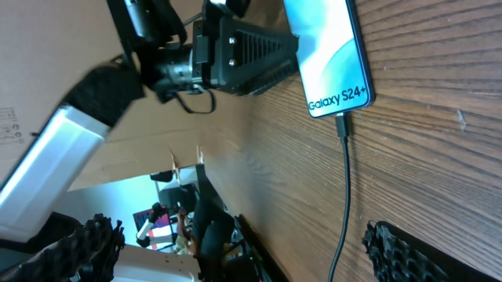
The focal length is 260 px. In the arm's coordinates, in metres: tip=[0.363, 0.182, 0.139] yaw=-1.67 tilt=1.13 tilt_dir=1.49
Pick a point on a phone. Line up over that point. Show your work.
Phone: at (323, 20)
Where the gripper would land: (476, 152)
Gap right in the image ≈ -0.143 m
Gap up in the image ≈ 0.071 m
Image right, in the arm's axes = (cos(yaw), sin(yaw)) = (cos(-1.67), sin(-1.67)) = (-0.099, -0.995)
Image up, in the arm's axes = (-sin(yaw), cos(yaw)) = (0.995, -0.099)
Move = gap right · image right + gap up · image up = -0.143 · (-0.099, -0.995) + 0.071 · (0.995, -0.099) = (0.085, 0.135) m
Goal = tip + move = (0.363, 0.182) + (0.085, 0.135) = (0.448, 0.317) m
Length of the move = √(0.085² + 0.135²) = 0.160 m
Lined up to begin with (within 0.02 m)? 0.160 ≥ 0.02, so no
